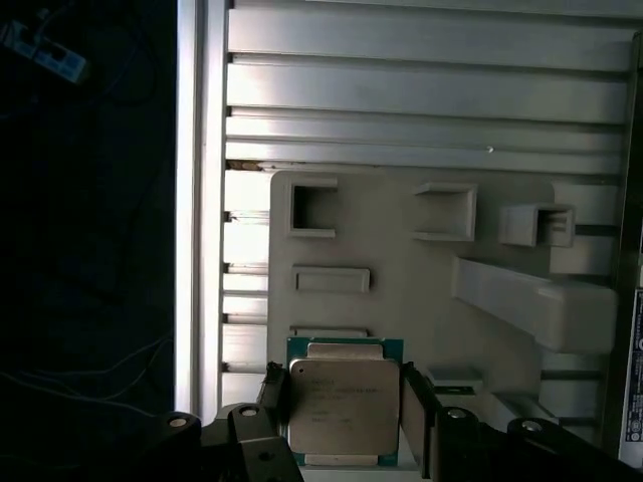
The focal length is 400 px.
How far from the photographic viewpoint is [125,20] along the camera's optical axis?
42.88 inches

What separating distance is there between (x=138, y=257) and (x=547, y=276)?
108.6 centimetres

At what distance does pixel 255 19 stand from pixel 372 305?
23.3 centimetres

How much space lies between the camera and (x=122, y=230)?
44.61 inches

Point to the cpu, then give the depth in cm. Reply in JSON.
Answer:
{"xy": [342, 407], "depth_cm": 15.1}

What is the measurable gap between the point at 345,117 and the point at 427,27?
9.2 cm

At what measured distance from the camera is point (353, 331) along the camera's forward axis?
297mm

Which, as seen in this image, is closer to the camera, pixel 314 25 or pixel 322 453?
pixel 322 453

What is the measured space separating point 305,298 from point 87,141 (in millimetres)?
1086

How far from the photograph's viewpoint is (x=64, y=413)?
3.882ft

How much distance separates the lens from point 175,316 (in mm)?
310

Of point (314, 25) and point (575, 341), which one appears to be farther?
point (314, 25)

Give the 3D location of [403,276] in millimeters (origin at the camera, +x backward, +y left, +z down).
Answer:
(-305, -64, 22)

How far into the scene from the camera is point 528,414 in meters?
0.294

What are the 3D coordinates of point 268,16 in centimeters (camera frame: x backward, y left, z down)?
(-29.5, 3.8, -17.3)

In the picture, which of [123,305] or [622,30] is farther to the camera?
[123,305]

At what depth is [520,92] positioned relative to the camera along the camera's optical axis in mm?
302

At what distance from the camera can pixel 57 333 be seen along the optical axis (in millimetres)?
1157
